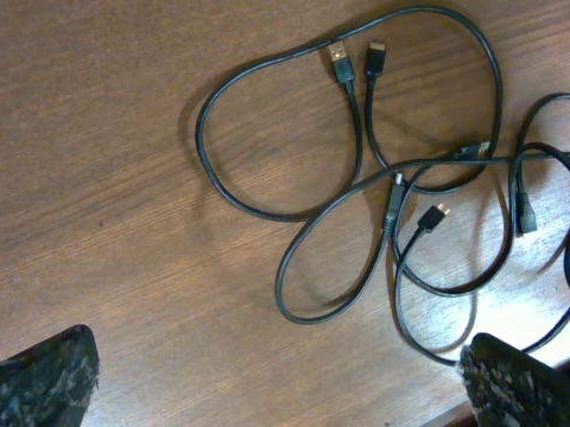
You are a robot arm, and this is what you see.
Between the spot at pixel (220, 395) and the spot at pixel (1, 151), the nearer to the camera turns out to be the spot at pixel (1, 151).
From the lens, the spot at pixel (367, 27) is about 32.7 centimeters away.
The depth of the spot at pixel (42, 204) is 29.7 centimeters.
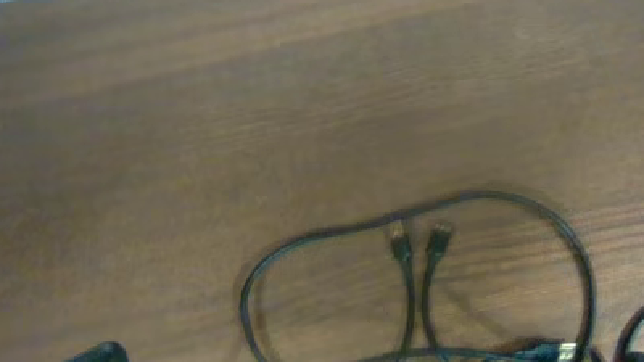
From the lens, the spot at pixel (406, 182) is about 45.5 centimeters away.
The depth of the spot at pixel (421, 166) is 45.9 centimeters.
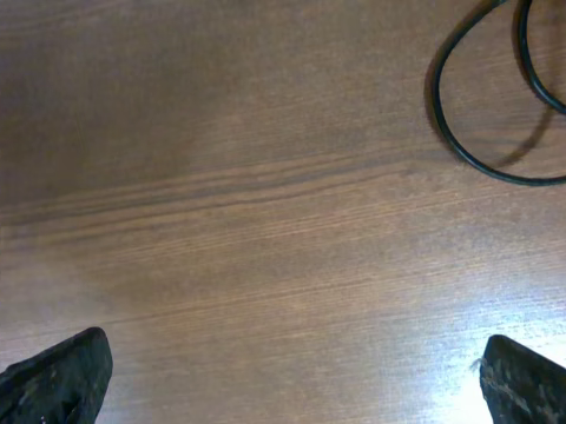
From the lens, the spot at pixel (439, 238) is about 27.8 centimeters away.
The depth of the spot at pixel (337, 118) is 28.9 centimeters.
